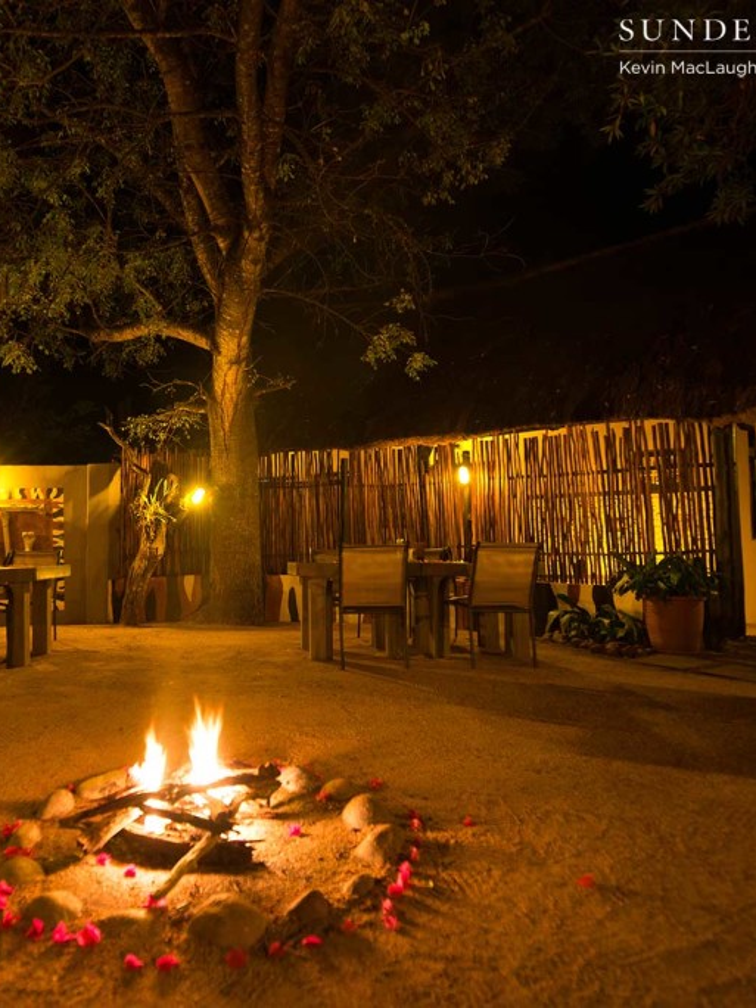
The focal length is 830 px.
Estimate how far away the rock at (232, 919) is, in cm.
229.1
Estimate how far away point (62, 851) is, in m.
2.957
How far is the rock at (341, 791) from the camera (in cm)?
342.0
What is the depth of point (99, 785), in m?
3.562
